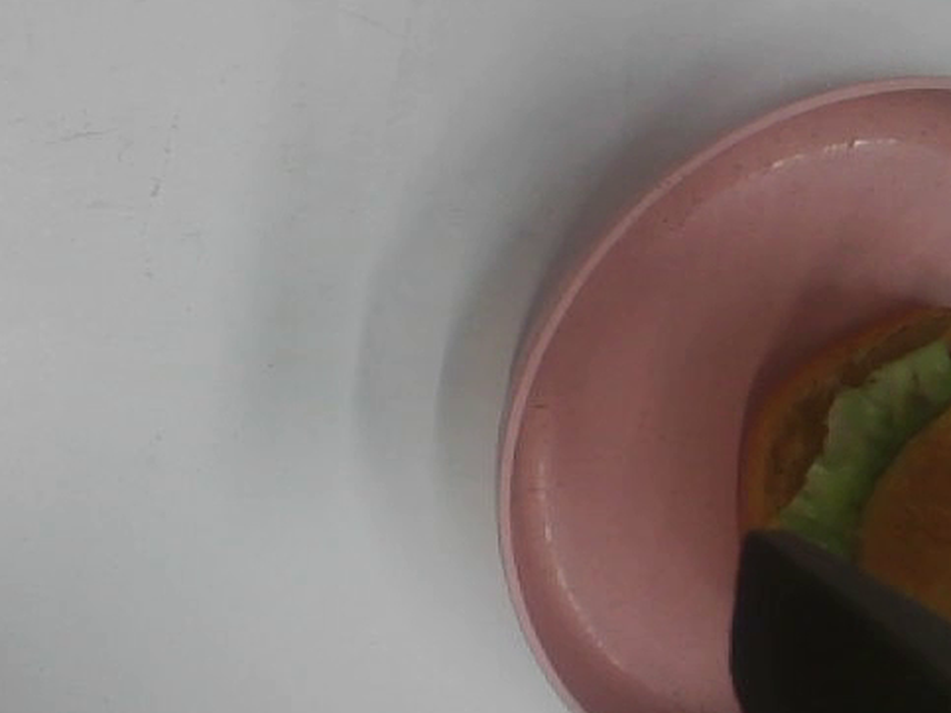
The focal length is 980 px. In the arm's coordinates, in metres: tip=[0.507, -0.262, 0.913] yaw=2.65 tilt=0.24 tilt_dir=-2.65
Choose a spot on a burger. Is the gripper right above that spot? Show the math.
Burger: at (871, 436)
Going straight down, the gripper lands at: (253, 380)
Error right in the picture ≈ 0.142 m
Error up in the picture ≈ -0.005 m
Picture right, in the arm's axes = (cos(yaw), sin(yaw)) = (cos(2.65), sin(2.65)) = (-0.882, 0.472)
Picture up, in the arm's axes = (-sin(yaw), cos(yaw)) = (-0.472, -0.882)
Move = error right × picture right + error up × picture up = 0.142 × (-0.882, 0.472) + (-0.005) × (-0.472, -0.882) = (-0.123, 0.071) m
Goal = tip + move = (0.507, -0.262) + (-0.123, 0.071) = (0.384, -0.191) m
Length of the move = √((-0.123)² + 0.071²) = 0.142 m
Lined up (within 0.02 m)? 0.142 ≥ 0.02, so no
